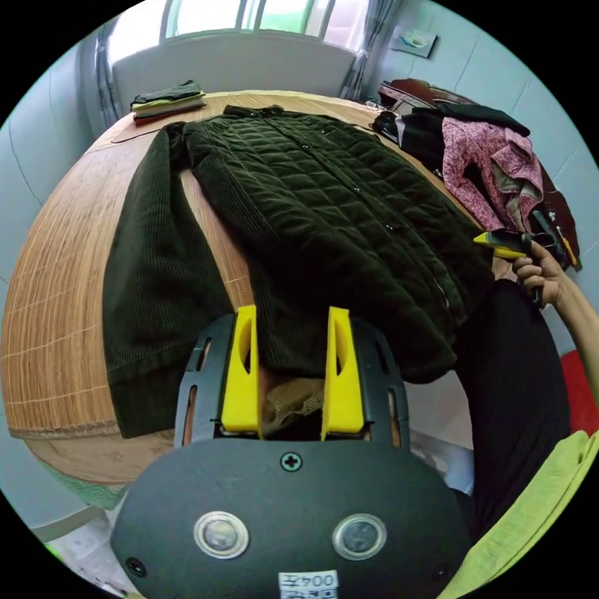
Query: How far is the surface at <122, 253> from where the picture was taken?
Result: around 6.1 inches
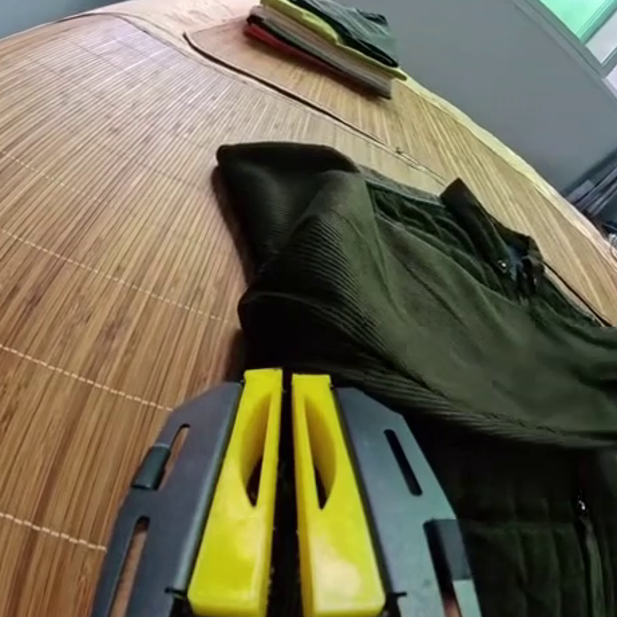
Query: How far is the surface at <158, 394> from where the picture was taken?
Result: around 6.6 inches
